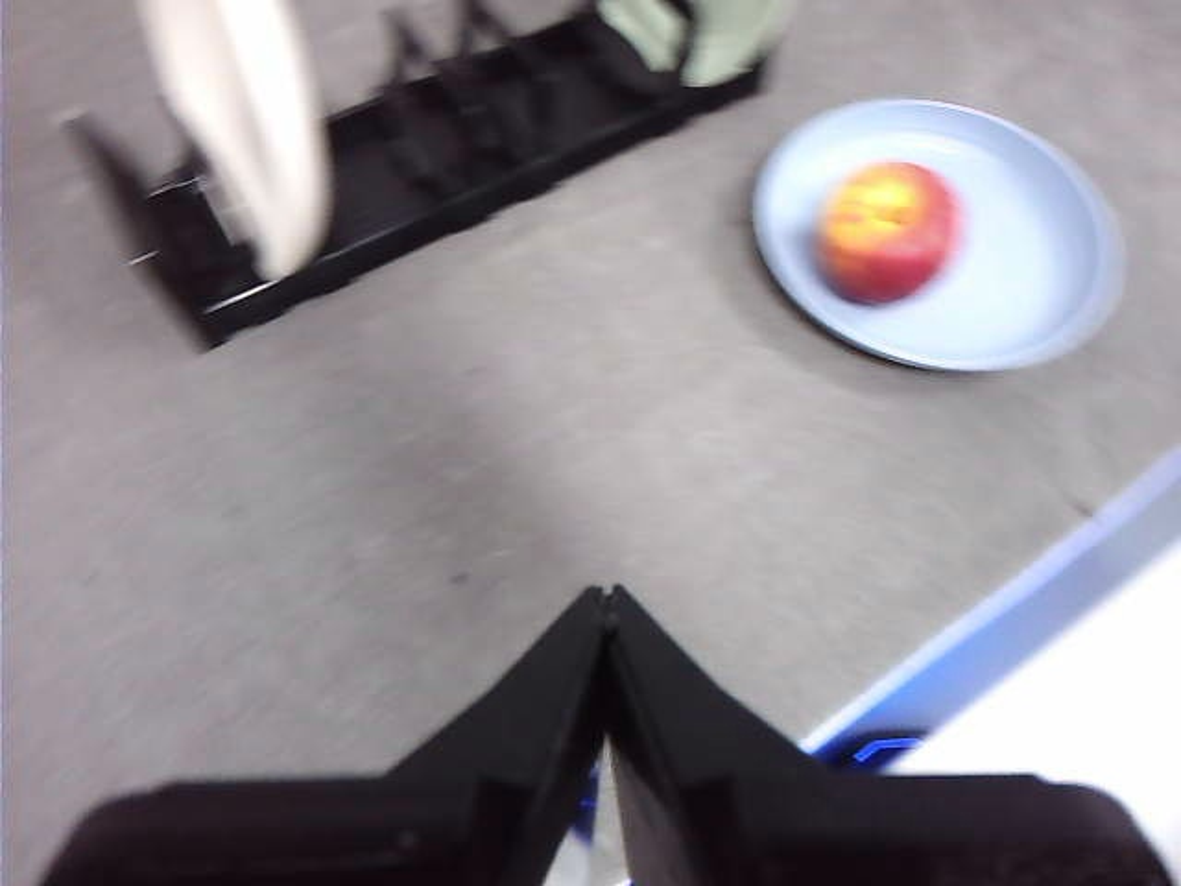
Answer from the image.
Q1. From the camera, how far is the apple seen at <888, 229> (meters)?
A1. 0.44 m

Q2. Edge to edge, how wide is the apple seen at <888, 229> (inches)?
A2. 3 in

